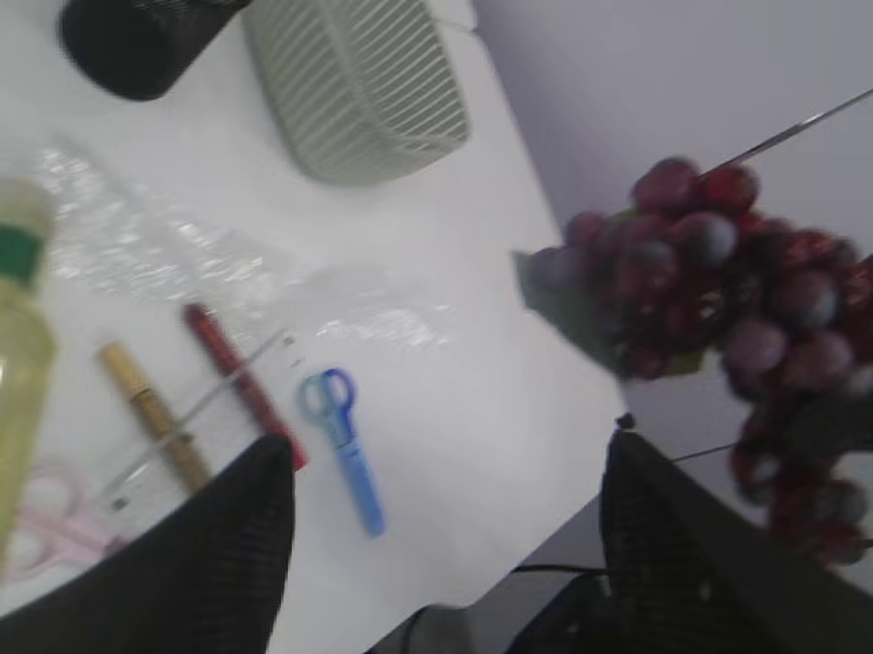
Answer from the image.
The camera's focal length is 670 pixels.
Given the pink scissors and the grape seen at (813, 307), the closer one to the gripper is the grape.
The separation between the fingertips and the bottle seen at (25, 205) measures two hundred ninety-three millimetres.
